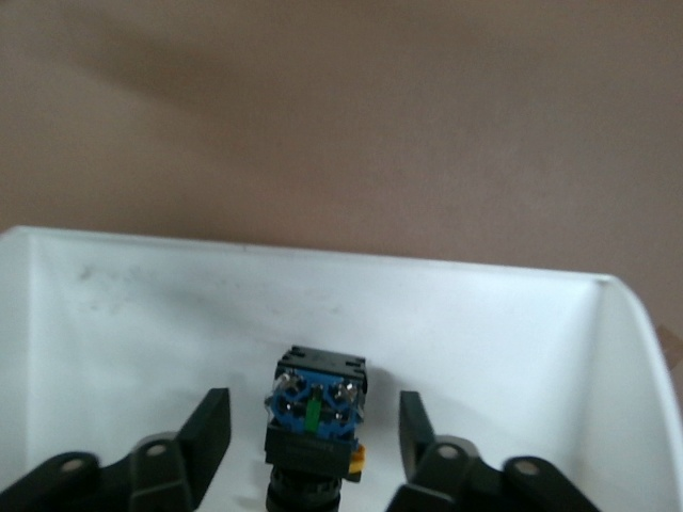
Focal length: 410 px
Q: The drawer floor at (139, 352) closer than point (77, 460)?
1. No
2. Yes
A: 1.
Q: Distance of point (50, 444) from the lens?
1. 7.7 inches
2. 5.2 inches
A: 1.
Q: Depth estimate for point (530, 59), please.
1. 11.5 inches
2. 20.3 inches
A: 1.
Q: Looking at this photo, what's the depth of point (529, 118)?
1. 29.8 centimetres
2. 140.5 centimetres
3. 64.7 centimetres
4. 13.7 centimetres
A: 1.
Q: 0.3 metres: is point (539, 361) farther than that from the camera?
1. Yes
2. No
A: 2.
